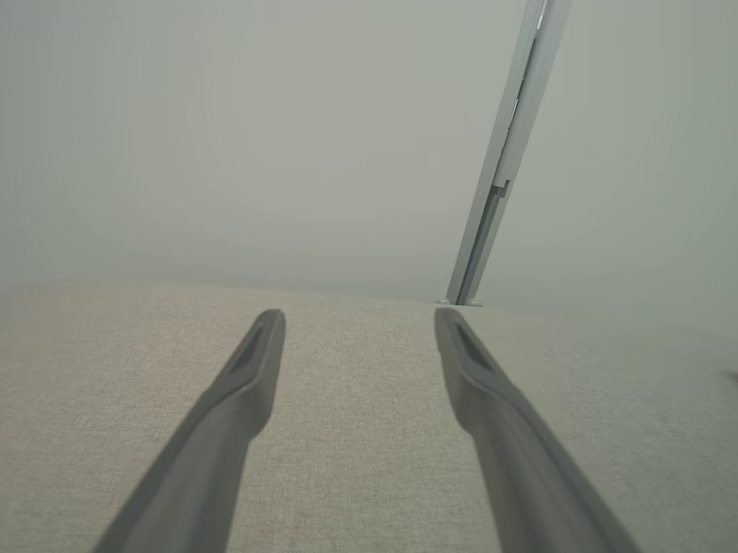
Query: What's nearer the camera in this picture, pixel (623, 368) or pixel (283, 190)?
Result: Pixel (623, 368)
Query: Guess how far pixel (92, 527) is from the lens.
Result: 178 millimetres
Query: Determine whether pixel (215, 443) is positioned at a distance of less than 30 millimetres from the camera.
Result: No
